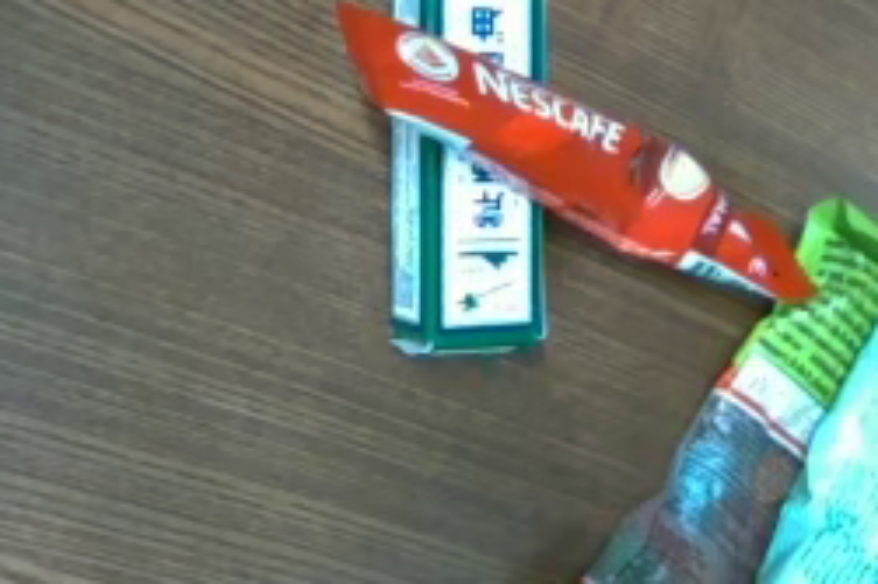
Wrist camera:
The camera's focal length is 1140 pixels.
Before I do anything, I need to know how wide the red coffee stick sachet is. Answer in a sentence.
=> To fit around the red coffee stick sachet, the fingers should spread 27mm.
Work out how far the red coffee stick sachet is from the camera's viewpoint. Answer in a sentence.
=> The image puts the red coffee stick sachet at a depth of 283mm.
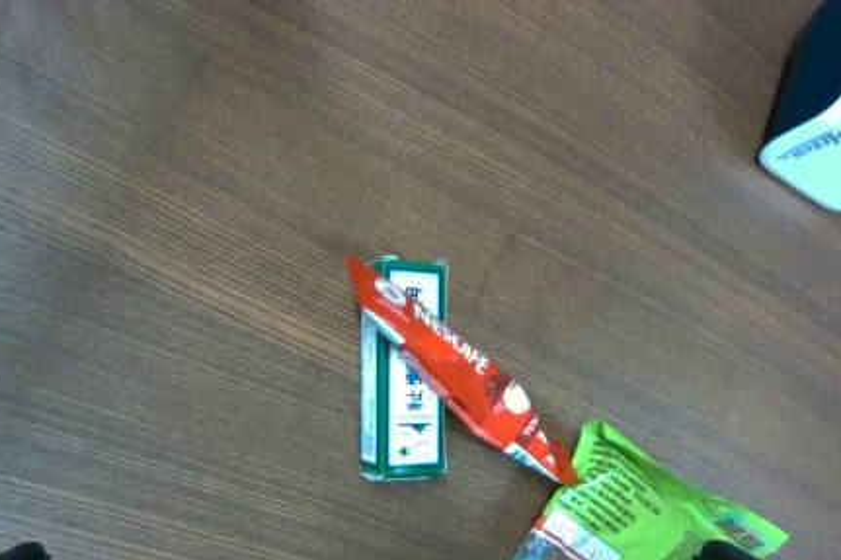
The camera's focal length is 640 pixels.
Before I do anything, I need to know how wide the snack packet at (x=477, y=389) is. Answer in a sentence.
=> To fit around the snack packet at (x=477, y=389), the fingers should spread 27mm.
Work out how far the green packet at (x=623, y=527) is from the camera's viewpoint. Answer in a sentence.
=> The image puts the green packet at (x=623, y=527) at a depth of 314mm.
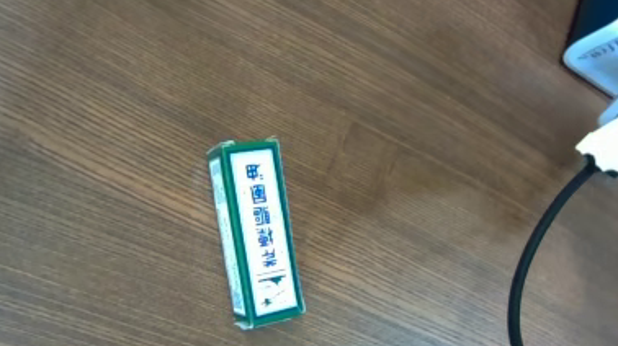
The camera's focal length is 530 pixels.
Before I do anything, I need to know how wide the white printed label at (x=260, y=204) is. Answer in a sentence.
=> To fit around the white printed label at (x=260, y=204), the fingers should spread 22mm.
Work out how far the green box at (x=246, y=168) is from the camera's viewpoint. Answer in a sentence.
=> The image puts the green box at (x=246, y=168) at a depth of 270mm.
